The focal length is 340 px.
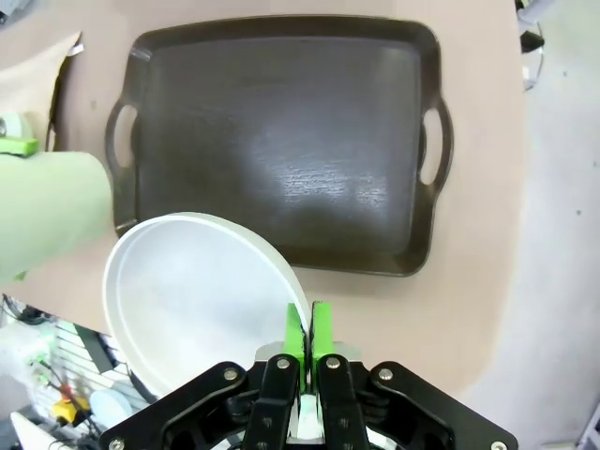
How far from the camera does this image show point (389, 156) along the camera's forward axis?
1.199ft

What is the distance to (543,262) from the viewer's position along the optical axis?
117.7 cm

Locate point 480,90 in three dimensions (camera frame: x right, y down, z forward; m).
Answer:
(0.207, -0.166, 0.340)

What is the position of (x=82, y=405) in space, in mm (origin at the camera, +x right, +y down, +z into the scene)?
(-571, 446, 661)

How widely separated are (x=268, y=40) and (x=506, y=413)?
1.76 m

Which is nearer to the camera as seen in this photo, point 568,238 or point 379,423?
point 379,423

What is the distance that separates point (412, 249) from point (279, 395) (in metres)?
0.30

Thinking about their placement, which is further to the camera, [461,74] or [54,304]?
[54,304]

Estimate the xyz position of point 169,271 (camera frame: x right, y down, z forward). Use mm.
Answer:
(-75, 22, 178)

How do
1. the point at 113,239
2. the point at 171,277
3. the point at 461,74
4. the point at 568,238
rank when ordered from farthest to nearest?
the point at 568,238, the point at 113,239, the point at 461,74, the point at 171,277

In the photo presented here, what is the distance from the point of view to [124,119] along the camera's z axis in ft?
1.36

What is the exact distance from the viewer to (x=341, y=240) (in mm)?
387

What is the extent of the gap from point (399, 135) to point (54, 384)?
937mm

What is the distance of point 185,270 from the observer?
17.8 cm

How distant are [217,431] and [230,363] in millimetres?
26

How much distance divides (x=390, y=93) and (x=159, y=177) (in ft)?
0.99

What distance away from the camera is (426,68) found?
1.107 feet

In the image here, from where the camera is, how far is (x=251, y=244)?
149 mm

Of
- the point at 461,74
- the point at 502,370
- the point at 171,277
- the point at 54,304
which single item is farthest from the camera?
the point at 502,370

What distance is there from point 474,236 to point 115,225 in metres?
0.45

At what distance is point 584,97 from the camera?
1045 millimetres

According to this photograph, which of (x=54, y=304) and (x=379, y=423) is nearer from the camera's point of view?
(x=379, y=423)

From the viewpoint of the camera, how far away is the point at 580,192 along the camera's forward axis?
1110 millimetres
